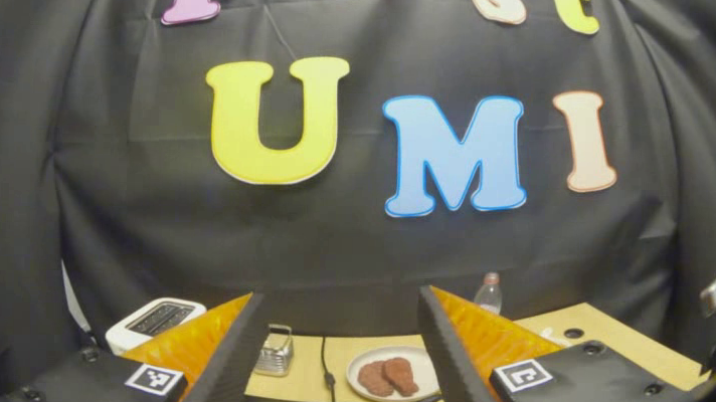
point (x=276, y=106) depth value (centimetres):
71
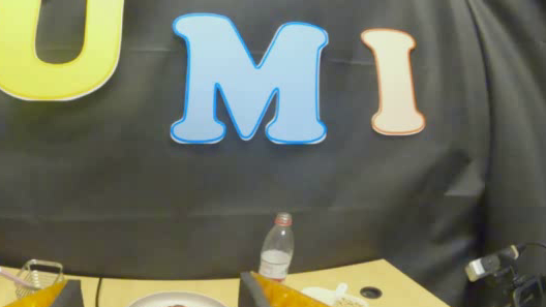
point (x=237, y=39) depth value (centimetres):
67
